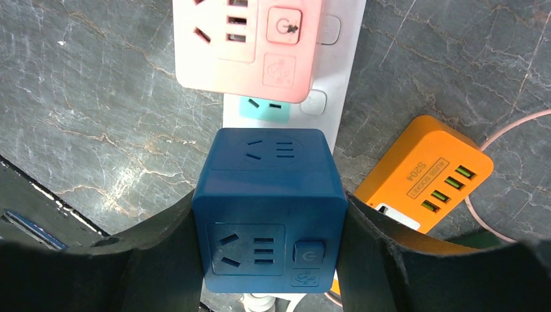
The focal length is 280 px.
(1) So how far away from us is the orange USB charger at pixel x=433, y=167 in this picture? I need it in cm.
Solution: 17.8 cm
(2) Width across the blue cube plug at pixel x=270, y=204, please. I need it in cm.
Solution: 5.8 cm
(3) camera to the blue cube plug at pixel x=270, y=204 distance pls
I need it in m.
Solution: 0.105 m
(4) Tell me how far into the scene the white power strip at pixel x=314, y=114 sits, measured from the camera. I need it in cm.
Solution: 17.8 cm
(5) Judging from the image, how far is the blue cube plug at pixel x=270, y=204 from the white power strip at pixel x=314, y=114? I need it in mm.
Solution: 90 mm
